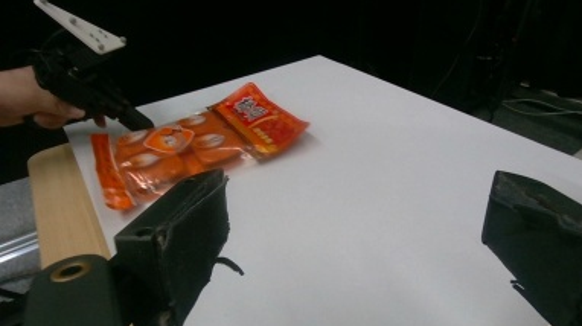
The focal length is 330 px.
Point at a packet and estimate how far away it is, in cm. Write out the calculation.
Location: (243, 130)
Opposite edges: (97, 175), (288, 112)
Apparent span = √((288 - 97)² + (175 - 112)²) = 201 px
Physical span ≈ 25.2 cm
Depth = focal length × physical span / apparent span = 330 × 25.2 / 201 = 41.4 cm
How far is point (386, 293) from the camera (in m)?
0.27
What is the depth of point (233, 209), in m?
0.36
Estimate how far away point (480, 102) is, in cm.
177.2
